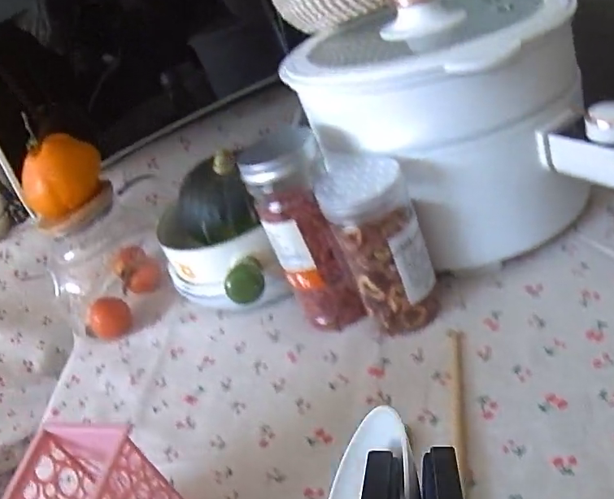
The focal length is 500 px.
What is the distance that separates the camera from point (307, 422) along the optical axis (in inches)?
15.74

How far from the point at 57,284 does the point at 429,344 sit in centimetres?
35.6

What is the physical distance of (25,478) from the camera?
306 millimetres

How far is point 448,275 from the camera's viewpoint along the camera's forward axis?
473 mm

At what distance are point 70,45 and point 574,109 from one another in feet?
1.647

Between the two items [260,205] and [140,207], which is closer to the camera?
[260,205]

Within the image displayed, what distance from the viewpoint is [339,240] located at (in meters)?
0.407

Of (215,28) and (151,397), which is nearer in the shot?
(151,397)

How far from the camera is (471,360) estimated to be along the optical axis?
39.0cm

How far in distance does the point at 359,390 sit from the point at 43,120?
45.4cm

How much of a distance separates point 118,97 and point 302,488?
47.1cm

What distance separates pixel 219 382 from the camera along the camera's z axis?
466mm

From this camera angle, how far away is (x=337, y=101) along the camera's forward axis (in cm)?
40.8

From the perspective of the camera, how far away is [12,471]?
72.3 centimetres

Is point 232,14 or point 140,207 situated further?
point 232,14

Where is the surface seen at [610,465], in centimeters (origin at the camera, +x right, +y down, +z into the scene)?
(16.3, 11.7, 28.3)

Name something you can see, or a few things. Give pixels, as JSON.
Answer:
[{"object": "white spoon", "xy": [367, 464]}]

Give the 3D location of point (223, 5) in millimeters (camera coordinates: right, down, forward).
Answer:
(-101, -273, 636)
